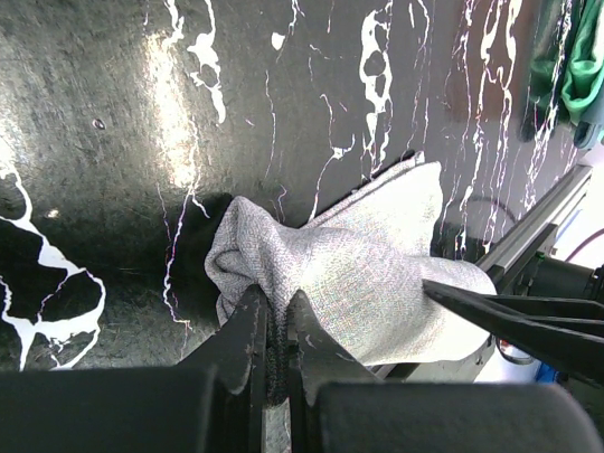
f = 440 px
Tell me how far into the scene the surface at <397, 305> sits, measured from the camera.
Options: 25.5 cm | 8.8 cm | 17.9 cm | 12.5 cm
17.9 cm
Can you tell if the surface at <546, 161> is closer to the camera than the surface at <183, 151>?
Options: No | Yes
No
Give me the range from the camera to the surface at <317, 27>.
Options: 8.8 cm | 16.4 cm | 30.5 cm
16.4 cm
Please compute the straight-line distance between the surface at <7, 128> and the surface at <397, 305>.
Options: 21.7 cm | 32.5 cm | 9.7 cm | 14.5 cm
14.5 cm
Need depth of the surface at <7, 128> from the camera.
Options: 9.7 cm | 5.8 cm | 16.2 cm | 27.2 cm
9.7 cm
